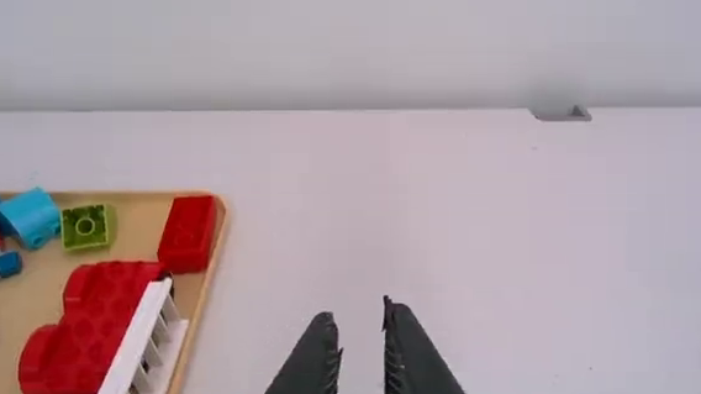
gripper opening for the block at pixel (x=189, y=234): 3.6 cm
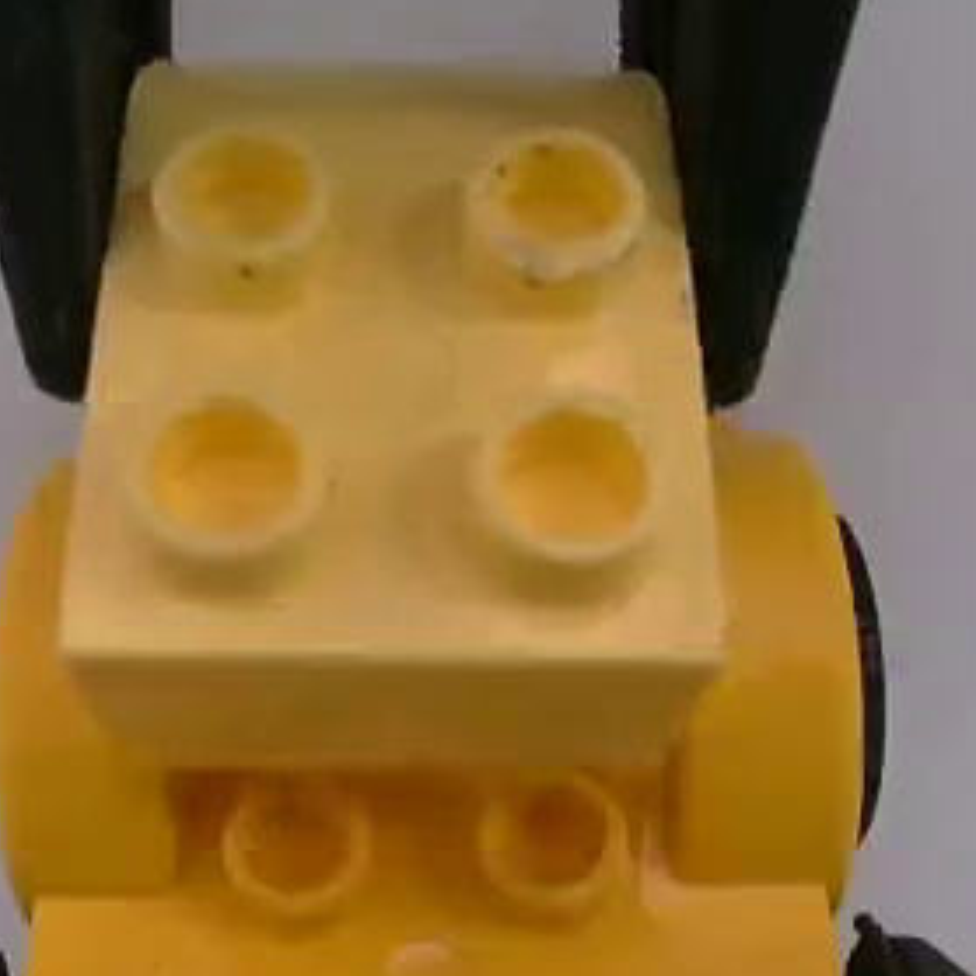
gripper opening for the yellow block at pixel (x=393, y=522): 3.1 cm
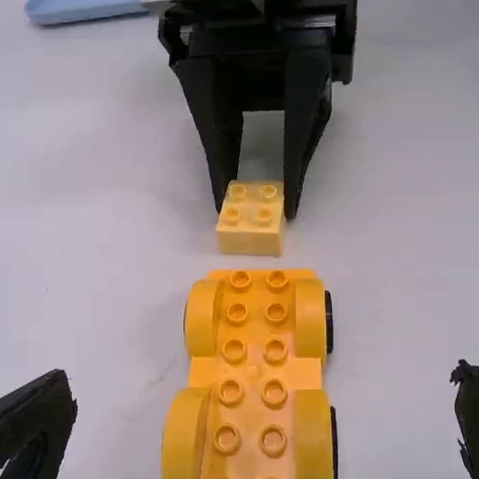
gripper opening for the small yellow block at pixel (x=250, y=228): 3.3 cm
